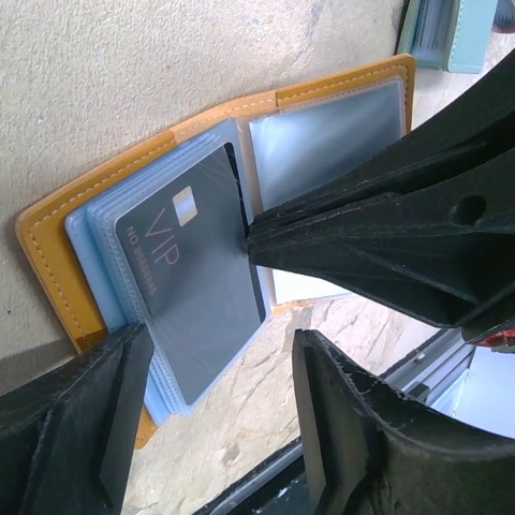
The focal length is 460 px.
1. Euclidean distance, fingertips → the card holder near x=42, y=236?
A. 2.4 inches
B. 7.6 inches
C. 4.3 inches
A
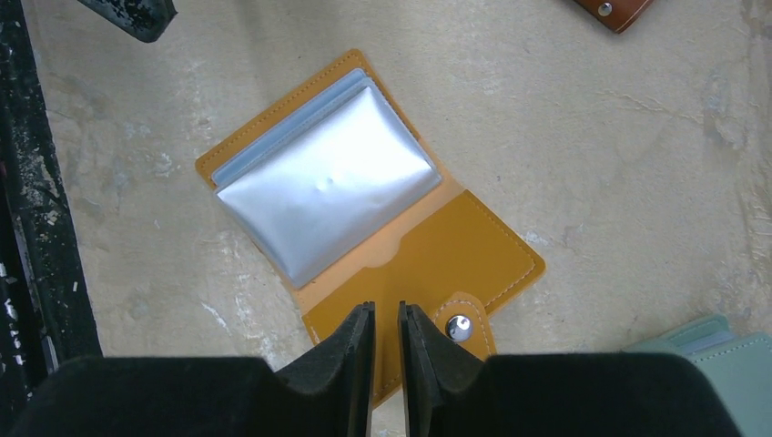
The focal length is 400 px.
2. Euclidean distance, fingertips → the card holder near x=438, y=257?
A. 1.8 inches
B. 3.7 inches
A
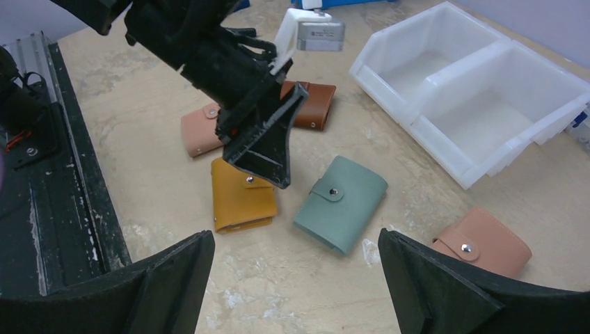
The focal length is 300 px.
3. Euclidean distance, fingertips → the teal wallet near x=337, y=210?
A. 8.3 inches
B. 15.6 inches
A
